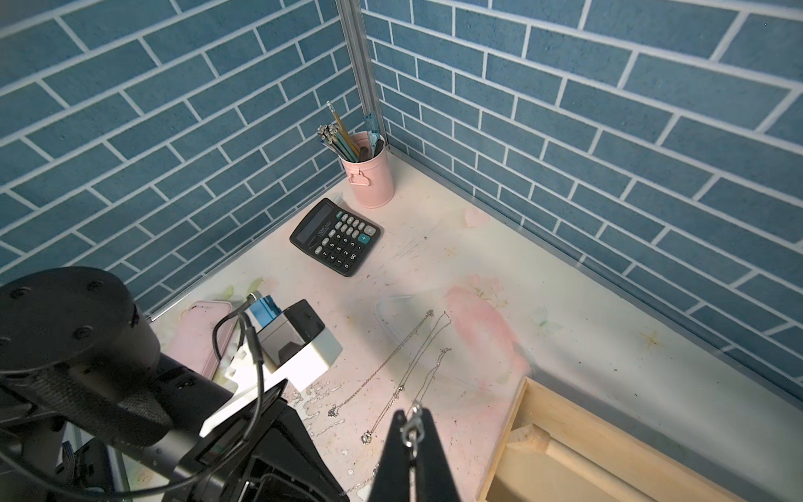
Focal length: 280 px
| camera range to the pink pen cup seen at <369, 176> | 55.4cm. |
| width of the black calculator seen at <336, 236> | 15.2cm. |
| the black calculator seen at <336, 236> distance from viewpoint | 56.8cm. |
